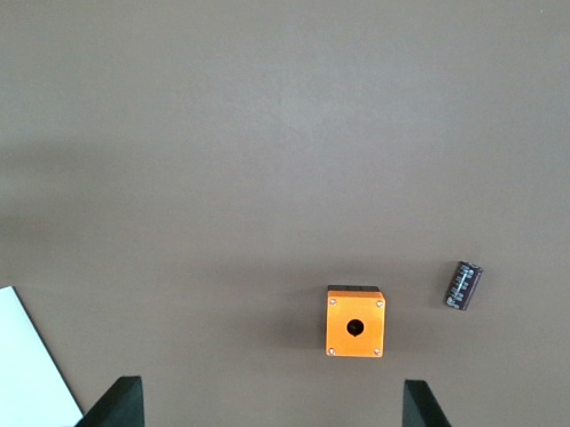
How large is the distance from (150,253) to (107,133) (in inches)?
6.87

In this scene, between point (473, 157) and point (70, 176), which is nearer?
point (473, 157)

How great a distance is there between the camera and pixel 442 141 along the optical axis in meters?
0.581

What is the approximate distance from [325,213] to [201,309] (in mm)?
222

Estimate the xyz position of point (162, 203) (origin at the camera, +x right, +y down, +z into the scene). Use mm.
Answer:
(-168, -14, 620)

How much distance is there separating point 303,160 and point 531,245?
12.99 inches

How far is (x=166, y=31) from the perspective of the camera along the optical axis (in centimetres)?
59.9

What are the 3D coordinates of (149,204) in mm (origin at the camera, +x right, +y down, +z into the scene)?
(-186, -12, 622)

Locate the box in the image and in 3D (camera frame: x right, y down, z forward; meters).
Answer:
(354, 322), at (0.089, 0.139, 0.557)

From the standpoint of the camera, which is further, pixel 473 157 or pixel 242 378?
pixel 242 378

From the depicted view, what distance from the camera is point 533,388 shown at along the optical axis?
0.598 metres

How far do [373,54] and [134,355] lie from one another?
534 mm

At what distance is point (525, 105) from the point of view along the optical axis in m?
0.567

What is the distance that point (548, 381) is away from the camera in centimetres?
59.6

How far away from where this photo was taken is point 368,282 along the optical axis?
1.986ft

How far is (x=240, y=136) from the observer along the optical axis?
60.3 centimetres

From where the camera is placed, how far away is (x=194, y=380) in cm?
64.0
